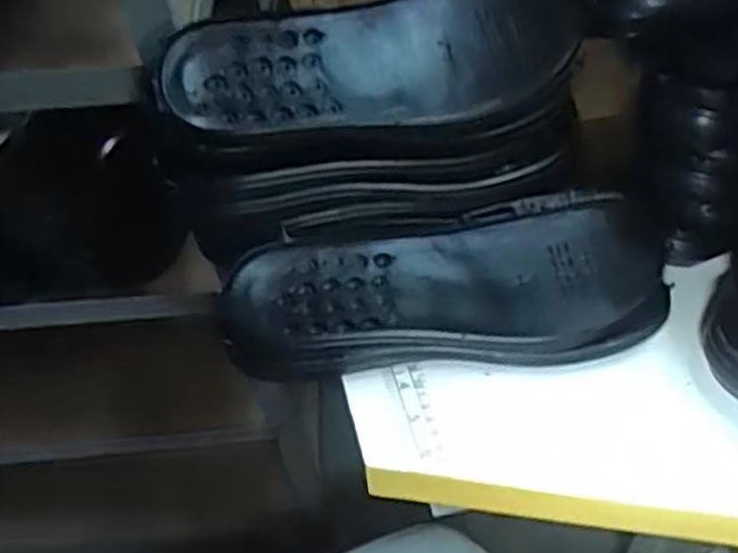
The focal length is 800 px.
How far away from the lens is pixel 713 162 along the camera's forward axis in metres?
0.498

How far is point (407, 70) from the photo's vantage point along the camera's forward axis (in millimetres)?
542

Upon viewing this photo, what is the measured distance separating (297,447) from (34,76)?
2.165 ft

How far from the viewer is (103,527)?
118.0cm

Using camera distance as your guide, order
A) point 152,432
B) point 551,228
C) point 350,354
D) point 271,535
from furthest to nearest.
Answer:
point 271,535, point 152,432, point 551,228, point 350,354

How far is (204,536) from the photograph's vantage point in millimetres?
1171

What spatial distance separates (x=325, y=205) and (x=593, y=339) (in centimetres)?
20.2

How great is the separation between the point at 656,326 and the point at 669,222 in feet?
0.257

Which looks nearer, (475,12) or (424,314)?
(424,314)

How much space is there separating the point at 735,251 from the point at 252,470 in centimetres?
79.0

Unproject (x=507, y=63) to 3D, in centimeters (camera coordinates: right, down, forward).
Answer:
(9.2, -14.2, 52.6)

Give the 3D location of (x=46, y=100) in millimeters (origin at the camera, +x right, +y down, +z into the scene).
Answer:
(-232, -127, 600)

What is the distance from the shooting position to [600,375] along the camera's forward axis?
0.497m

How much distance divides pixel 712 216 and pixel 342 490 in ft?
2.425

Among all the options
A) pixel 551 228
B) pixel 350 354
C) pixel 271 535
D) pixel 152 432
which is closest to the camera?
pixel 350 354

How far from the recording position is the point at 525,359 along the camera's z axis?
0.495 m

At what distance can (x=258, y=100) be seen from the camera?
1.759ft

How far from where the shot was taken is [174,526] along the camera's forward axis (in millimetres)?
1175

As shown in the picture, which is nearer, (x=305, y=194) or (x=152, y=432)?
(x=305, y=194)

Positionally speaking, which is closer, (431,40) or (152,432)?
(431,40)

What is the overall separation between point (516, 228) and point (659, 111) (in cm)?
12.2

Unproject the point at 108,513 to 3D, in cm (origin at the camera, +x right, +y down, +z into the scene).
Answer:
(-37.5, 34.3, 117.7)

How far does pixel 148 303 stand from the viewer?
30.40 inches
